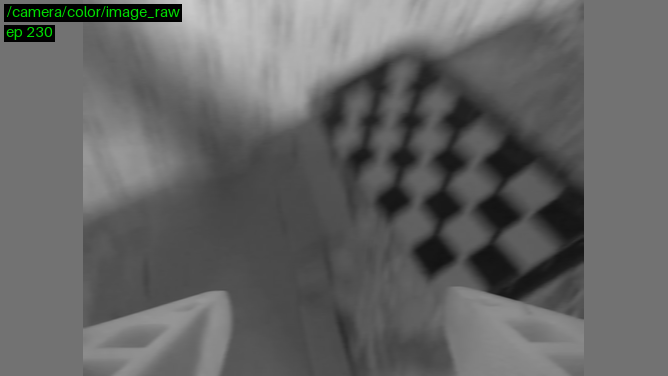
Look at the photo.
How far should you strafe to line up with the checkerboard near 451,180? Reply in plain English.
For the fingers to line up with the checkerboard near 451,180, the hand should shift 13.5 centimeters right.
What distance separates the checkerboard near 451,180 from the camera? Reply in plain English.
The checkerboard near 451,180 has a depth from the camera of 35.2 centimeters.
